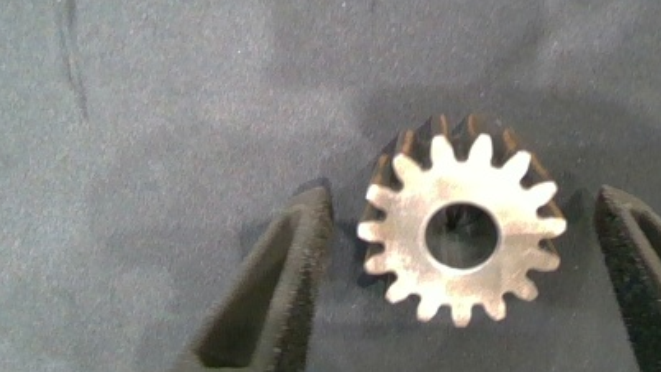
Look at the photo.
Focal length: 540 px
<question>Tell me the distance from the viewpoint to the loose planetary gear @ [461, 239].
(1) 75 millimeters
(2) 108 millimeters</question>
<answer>(2) 108 millimeters</answer>
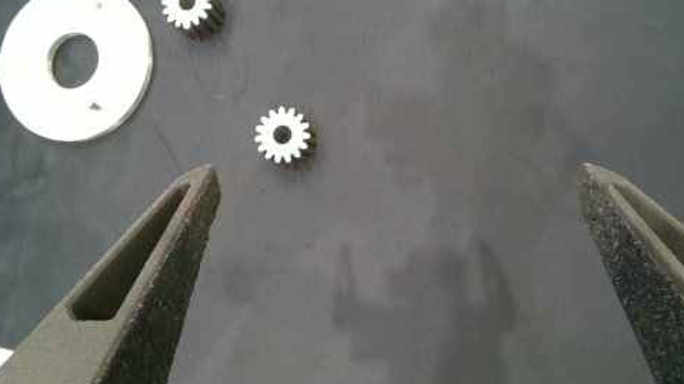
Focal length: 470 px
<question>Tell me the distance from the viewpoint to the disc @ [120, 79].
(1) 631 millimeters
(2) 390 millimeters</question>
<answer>(2) 390 millimeters</answer>
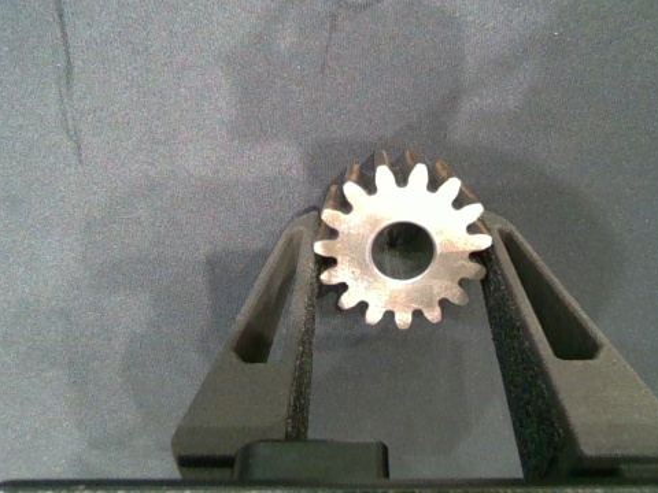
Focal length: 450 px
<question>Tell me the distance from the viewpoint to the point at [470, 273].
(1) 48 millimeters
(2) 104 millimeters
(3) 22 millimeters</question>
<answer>(2) 104 millimeters</answer>
